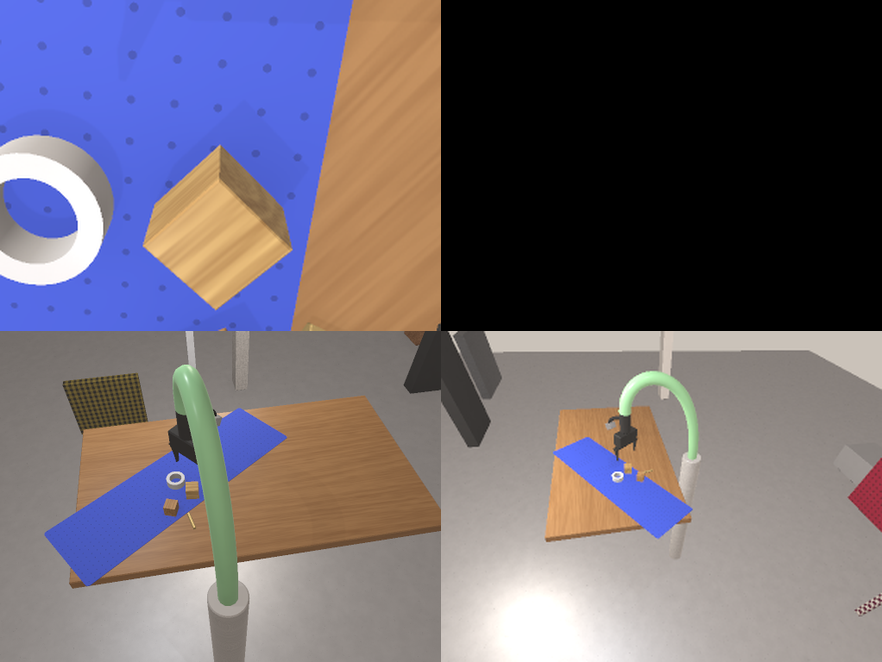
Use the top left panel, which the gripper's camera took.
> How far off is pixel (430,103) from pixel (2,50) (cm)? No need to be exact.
About 14 cm, straight-line.
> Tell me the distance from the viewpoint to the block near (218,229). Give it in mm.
I'd say 165 mm.
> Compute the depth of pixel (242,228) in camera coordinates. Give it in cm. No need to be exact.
The depth is 17 cm.
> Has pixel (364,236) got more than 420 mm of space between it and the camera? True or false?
False.
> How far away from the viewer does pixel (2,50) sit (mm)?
Looks like 180 mm.
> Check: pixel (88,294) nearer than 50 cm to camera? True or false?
True.
